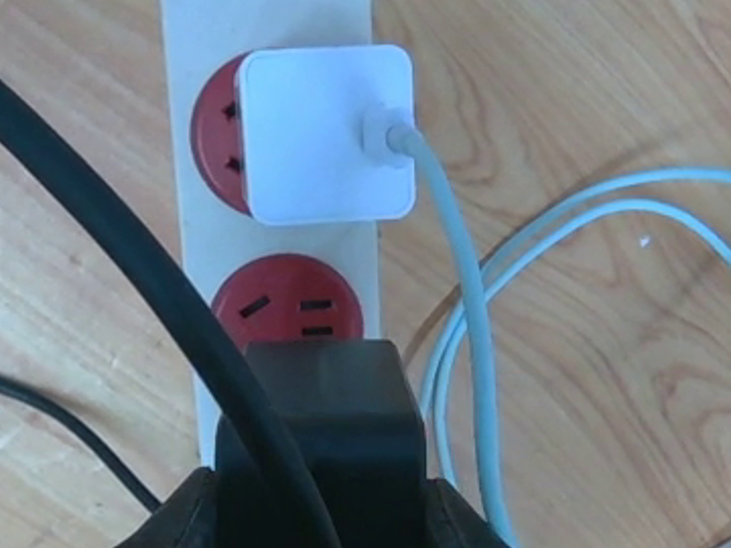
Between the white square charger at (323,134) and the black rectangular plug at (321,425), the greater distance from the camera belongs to the white square charger.
